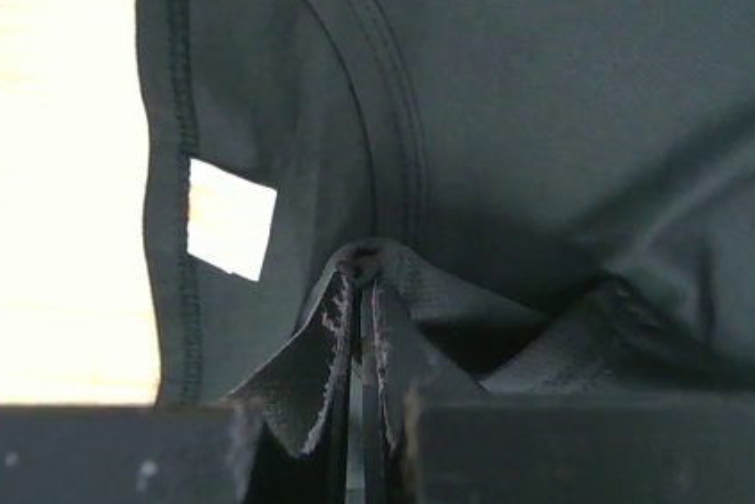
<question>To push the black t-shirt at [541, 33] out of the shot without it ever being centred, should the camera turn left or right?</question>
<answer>left</answer>
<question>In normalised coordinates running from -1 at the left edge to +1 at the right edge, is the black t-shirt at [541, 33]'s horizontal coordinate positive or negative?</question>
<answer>positive</answer>
